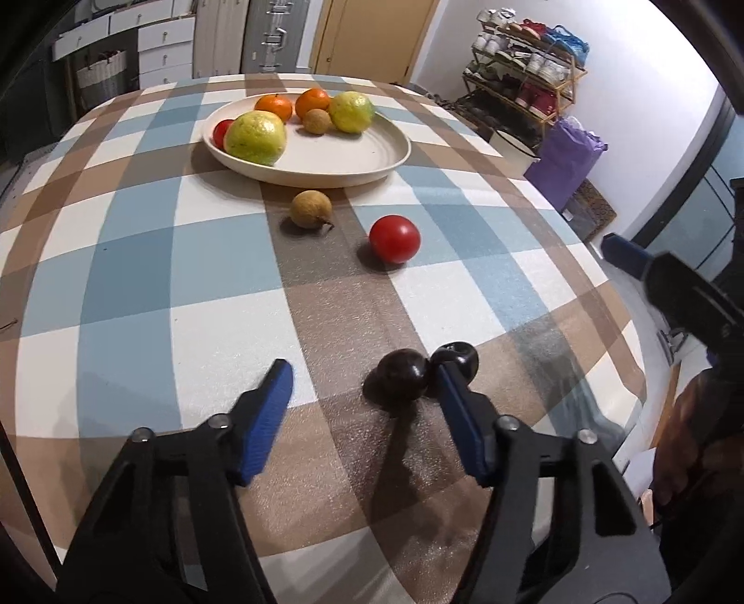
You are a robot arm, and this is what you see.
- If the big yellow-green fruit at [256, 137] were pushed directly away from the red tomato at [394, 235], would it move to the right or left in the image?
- Left
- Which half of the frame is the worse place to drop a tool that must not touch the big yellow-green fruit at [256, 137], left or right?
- Left
